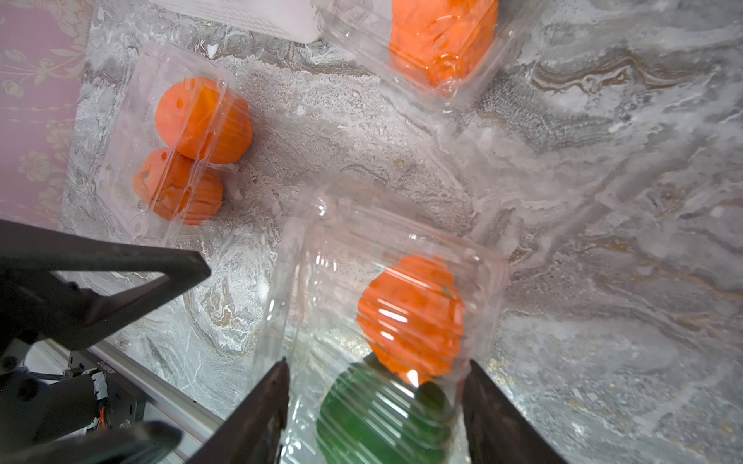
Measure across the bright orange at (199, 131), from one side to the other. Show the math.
Real size ≈ 5.6 cm
Edge pixels: (185, 156), (219, 97)
Size in pixels = √((219 − 185)² + (156 − 97)²) = 68 px
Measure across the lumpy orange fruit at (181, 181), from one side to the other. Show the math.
Real size ≈ 5.6 cm
Edge pixels: (164, 218), (192, 160)
Size in pixels = √((192 − 164)² + (218 − 160)²) = 64 px
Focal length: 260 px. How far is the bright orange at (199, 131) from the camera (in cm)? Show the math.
Distance from the camera = focal length × real size ÷ size in pixels = 260 × 5.6 ÷ 68 = 21.4 cm
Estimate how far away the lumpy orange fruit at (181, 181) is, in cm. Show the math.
Distance from the camera = focal length × real size ÷ size in pixels = 260 × 5.6 ÷ 64 = 22.8 cm
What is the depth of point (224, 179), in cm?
30.2
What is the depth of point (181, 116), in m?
0.22
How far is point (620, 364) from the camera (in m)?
0.15
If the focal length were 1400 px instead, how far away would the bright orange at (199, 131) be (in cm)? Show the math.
Distance from the camera = focal length × real size ÷ size in pixels = 1400 × 5.6 ÷ 68 = 115.3 cm
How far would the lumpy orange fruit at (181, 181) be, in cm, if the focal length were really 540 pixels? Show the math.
Distance from the camera = focal length × real size ÷ size in pixels = 540 × 5.6 ÷ 64 = 47.2 cm
